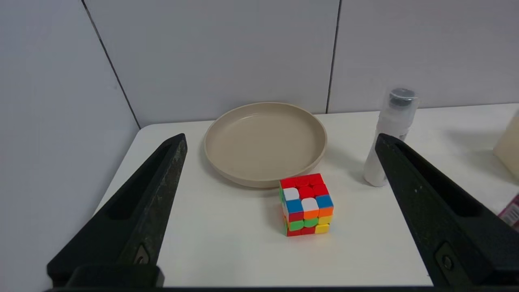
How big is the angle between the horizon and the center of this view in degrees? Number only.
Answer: 41
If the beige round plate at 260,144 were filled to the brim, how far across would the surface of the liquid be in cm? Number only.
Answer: 20
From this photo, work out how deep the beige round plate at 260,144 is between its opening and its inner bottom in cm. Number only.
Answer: 3
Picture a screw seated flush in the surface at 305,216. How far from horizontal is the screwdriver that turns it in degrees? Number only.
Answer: 1
